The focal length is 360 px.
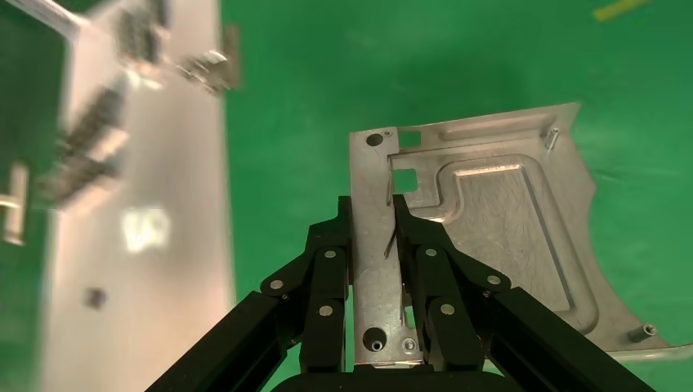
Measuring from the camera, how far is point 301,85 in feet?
1.018

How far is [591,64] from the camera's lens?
22.4 centimetres

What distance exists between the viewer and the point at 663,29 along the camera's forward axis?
21.3 centimetres

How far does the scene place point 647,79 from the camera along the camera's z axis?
0.692 feet

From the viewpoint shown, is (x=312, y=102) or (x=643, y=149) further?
(x=312, y=102)

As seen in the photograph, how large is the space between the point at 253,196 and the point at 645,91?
0.281 meters

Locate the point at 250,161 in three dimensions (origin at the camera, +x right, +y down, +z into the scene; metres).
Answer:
(-0.086, -0.035, 0.314)

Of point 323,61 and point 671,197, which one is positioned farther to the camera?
point 323,61

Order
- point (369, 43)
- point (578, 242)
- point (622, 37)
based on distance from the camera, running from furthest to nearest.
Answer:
1. point (369, 43)
2. point (622, 37)
3. point (578, 242)

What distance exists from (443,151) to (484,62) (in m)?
0.094

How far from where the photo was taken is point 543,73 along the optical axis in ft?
0.769

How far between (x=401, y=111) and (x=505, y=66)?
0.077 metres

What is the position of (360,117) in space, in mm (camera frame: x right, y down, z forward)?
(11, -65, 280)

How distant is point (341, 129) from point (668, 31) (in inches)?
8.47

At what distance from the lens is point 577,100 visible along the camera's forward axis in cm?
22.3

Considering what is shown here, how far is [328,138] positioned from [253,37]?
145 mm

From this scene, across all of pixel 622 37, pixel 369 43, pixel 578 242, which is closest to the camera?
pixel 578 242

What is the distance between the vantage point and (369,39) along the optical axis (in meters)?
0.292

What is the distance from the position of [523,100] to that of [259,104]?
21.7cm

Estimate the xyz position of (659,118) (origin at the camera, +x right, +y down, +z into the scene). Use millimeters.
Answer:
(182, -48, 205)

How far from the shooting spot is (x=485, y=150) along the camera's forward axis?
0.653 ft

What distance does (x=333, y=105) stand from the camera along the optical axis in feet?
0.959
